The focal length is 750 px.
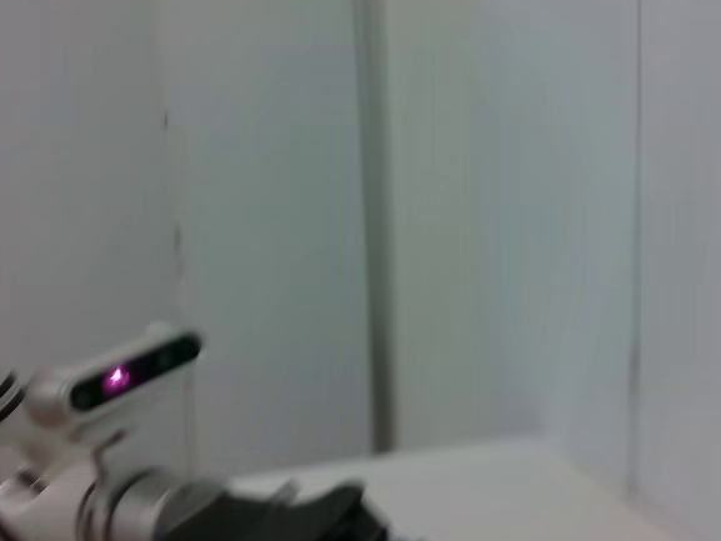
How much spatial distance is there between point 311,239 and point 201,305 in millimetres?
242

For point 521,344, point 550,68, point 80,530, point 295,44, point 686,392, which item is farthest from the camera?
point 295,44

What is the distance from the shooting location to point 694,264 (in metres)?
0.651

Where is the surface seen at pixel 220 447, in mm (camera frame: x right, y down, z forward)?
(-271, 345, 1482)

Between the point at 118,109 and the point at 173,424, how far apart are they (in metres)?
0.594

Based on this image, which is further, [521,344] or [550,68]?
[521,344]

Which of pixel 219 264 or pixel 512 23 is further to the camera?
pixel 219 264

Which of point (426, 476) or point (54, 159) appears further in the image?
point (54, 159)

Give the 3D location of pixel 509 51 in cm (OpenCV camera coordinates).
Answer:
(18.0, -26.4, 91.2)

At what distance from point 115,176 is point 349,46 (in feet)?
1.577

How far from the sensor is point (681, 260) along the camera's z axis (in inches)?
26.22

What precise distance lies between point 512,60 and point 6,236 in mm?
946

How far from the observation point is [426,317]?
1.275 meters

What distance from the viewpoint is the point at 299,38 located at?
4.429 feet

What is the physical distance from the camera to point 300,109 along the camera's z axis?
54.18 inches

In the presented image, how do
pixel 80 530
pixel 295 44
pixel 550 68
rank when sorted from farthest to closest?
pixel 295 44 → pixel 550 68 → pixel 80 530

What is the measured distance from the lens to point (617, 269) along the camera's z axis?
2.477ft

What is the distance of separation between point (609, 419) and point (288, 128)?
0.820 meters

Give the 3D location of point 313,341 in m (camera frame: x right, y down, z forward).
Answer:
(-0.092, 0.138, 1.465)

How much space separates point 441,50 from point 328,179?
382mm

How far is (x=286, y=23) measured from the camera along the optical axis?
4.408 ft

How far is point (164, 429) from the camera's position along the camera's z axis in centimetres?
146.6

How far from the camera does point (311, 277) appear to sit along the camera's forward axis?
1441 mm
